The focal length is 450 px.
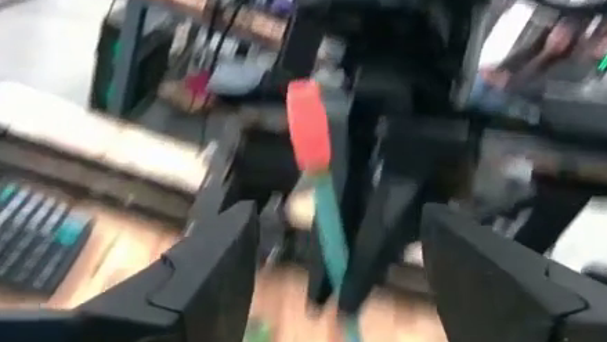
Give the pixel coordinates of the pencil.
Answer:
[327,233]

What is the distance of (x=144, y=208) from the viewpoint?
1.856ft

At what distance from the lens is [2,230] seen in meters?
0.45

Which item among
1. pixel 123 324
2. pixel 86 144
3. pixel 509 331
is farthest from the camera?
pixel 86 144

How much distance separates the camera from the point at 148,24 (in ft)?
4.97

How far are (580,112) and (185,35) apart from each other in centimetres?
207.1

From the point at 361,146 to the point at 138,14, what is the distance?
1.40 metres

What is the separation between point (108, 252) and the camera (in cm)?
50.5

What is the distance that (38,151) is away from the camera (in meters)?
0.57

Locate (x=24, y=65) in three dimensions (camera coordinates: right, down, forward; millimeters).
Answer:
(-1457, -549, 2305)

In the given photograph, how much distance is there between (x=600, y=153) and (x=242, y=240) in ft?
0.58

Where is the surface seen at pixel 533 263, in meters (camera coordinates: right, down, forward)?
(0.038, 0.015, 0.073)

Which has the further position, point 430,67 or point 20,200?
point 20,200

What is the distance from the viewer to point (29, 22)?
2687 mm

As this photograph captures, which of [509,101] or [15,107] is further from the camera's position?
[15,107]

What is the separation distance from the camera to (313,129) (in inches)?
6.22

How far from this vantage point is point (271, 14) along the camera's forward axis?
58.50 inches

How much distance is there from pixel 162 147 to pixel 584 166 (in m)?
0.60
